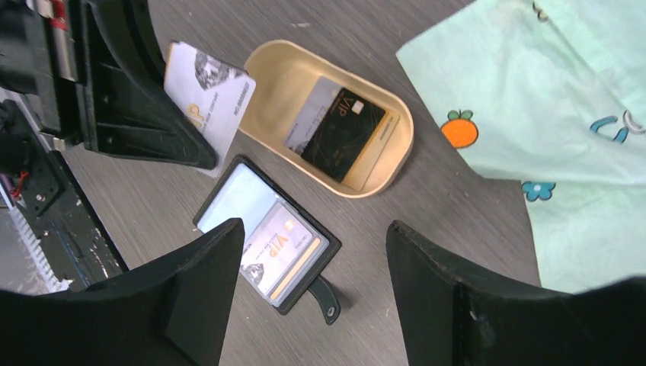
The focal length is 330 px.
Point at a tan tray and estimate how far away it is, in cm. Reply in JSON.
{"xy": [286, 69], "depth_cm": 36.9}
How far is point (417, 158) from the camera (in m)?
0.322
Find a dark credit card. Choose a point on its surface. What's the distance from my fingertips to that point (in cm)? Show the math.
Where the fingertips would meet: pixel (312, 227), depth ≈ 14.9 cm
Dark credit card: pixel (353, 118), depth ≈ 33.4 cm
Ahead = object depth - fingertip depth = 33.4 - 14.9 = 18.5 cm
Right of the fingertips ≈ 3.7 cm
Down from the fingertips ≈ -8.7 cm
Distance = sqrt(ahead^2 + right^2 + down^2) = sqrt(18.5^2 + 3.7^2 + (-8.7)^2) = 20.8 cm
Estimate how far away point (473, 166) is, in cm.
28.4
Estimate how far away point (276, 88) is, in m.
0.373
